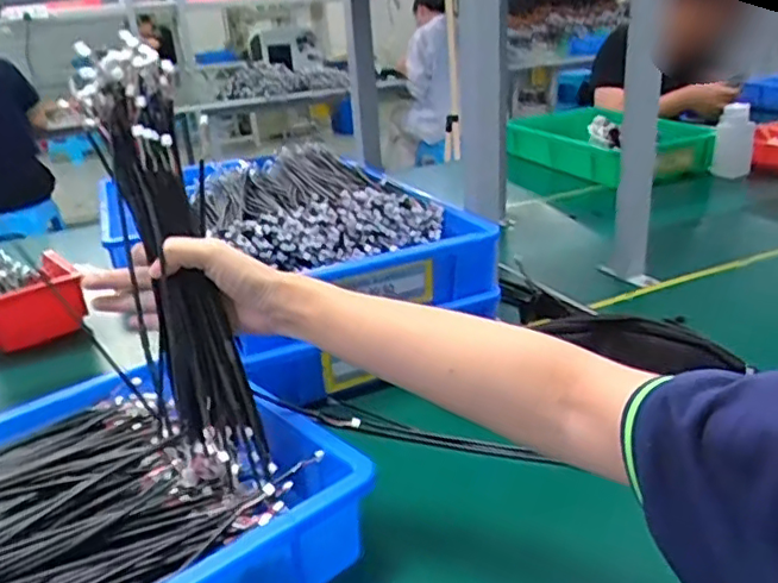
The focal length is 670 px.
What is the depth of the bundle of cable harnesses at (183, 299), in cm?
45.4
